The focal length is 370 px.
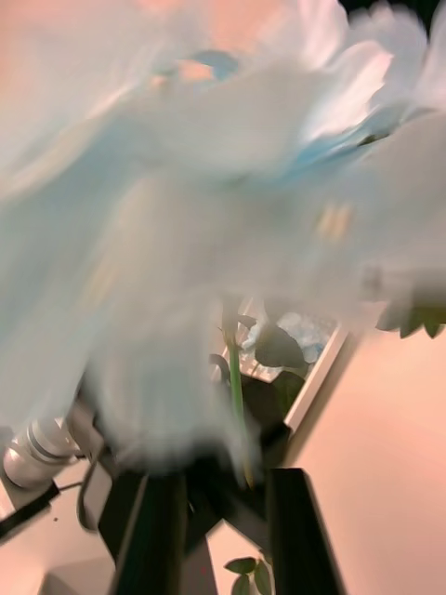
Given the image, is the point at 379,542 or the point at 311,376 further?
the point at 311,376

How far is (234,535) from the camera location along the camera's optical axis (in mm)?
675

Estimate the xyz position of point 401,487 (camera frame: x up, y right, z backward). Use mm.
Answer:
(-221, 215, -423)

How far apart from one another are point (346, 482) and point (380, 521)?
0.247 feet

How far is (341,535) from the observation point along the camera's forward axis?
46.6cm

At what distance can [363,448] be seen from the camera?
50.3cm

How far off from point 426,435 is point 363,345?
19.7cm

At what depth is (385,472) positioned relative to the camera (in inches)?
17.84

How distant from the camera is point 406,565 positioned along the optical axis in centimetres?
37.8

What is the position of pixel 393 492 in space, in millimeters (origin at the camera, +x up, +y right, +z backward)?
(-230, 208, -430)

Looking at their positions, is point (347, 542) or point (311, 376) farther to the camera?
point (311, 376)

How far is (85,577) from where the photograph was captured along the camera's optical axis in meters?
2.598

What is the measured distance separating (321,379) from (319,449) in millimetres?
113

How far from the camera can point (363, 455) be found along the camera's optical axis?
0.497m

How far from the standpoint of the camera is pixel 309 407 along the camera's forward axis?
25.71 inches

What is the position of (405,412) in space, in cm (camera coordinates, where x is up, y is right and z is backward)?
(-14.7, 24.2, -46.8)

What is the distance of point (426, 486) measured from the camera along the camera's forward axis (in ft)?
1.306

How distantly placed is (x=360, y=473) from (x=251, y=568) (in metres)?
0.257

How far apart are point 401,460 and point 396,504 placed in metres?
0.050

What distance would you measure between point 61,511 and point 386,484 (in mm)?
2866
